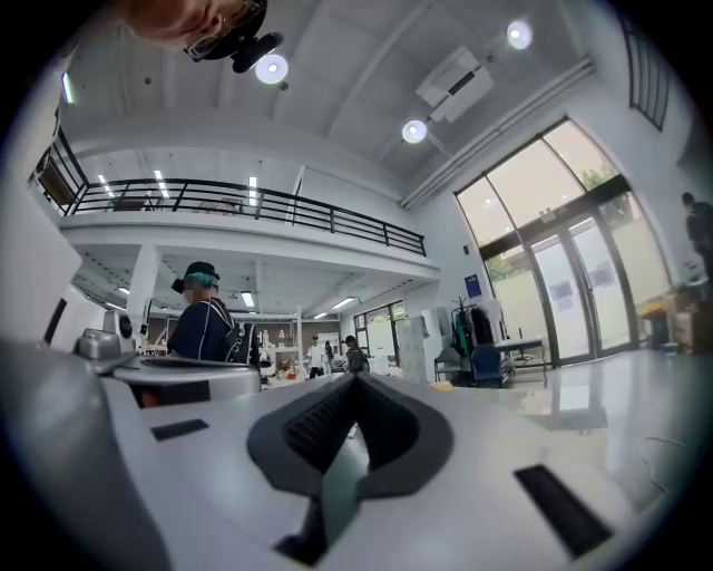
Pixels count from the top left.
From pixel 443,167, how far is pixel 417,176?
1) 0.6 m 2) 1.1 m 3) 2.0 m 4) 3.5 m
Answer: 2
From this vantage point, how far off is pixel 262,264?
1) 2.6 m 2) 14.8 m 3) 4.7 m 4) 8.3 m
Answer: 1
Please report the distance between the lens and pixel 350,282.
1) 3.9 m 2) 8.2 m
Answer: 1
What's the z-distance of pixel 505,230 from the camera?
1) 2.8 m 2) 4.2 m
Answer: 1
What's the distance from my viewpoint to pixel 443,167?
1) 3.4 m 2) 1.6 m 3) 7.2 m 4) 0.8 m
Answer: 1
